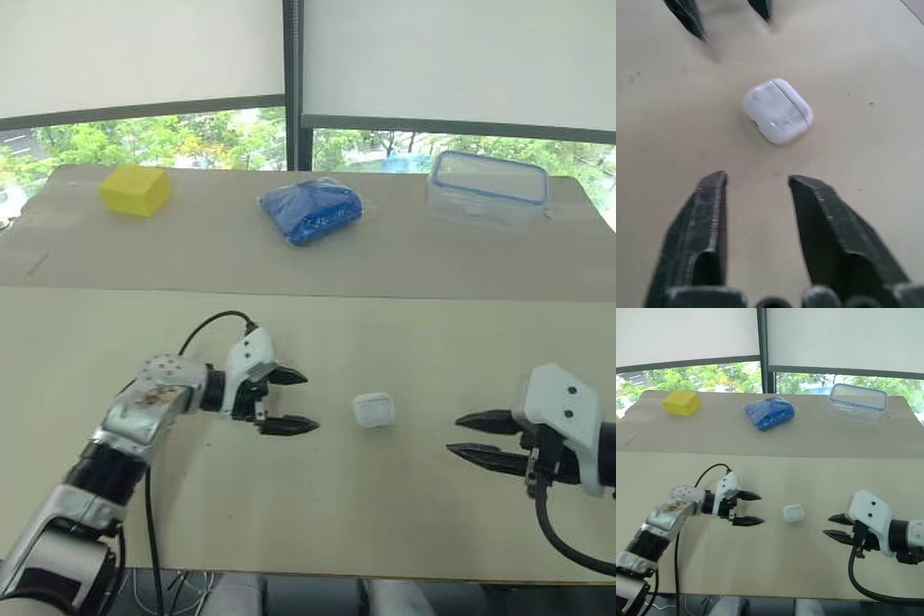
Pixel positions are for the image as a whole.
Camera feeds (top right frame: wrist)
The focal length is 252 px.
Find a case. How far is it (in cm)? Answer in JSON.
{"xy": [777, 111], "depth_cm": 19.9}
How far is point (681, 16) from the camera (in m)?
0.185
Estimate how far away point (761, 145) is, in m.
0.190
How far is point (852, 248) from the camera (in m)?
0.059
